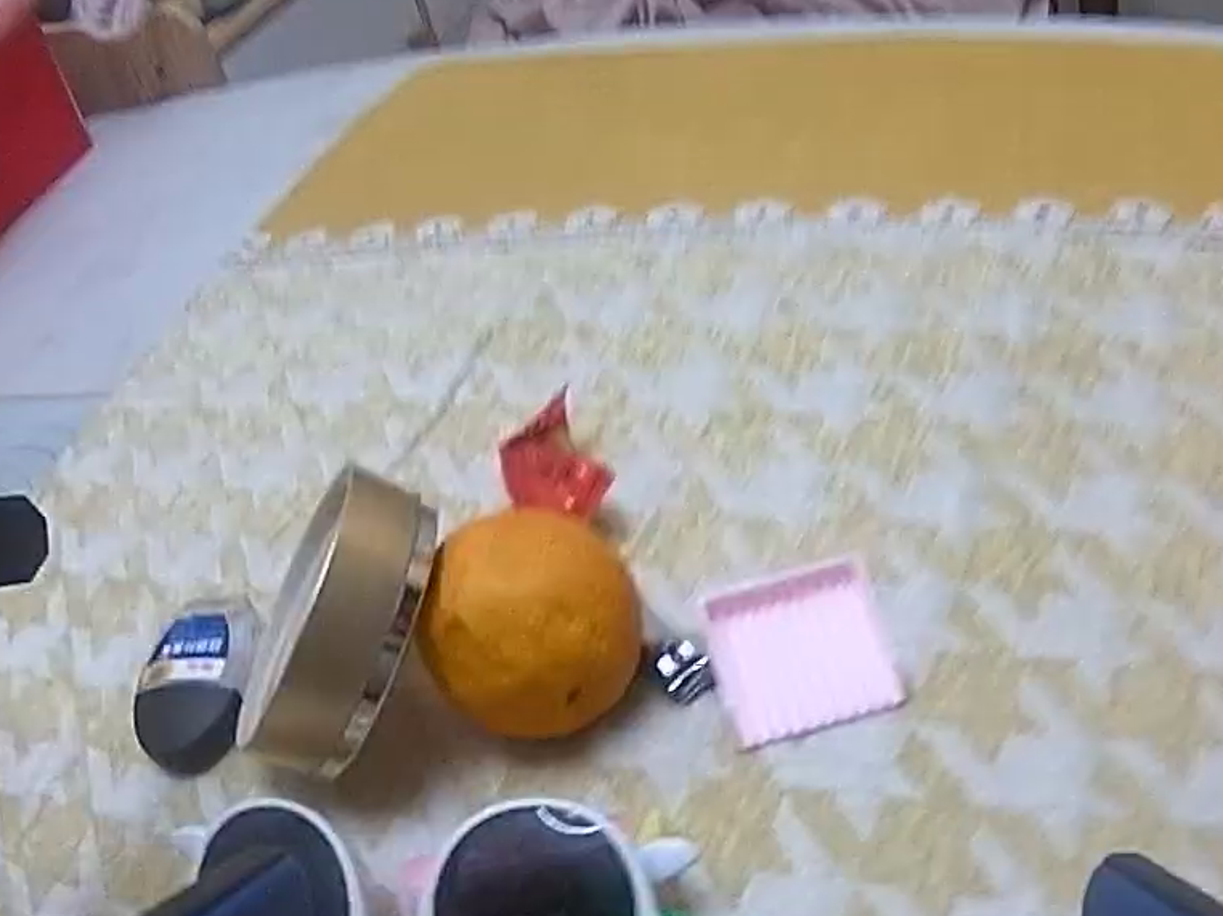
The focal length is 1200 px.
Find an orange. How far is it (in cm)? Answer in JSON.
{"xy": [527, 629], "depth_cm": 26.4}
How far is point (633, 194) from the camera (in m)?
0.472
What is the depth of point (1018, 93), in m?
0.478
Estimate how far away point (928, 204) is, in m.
0.428
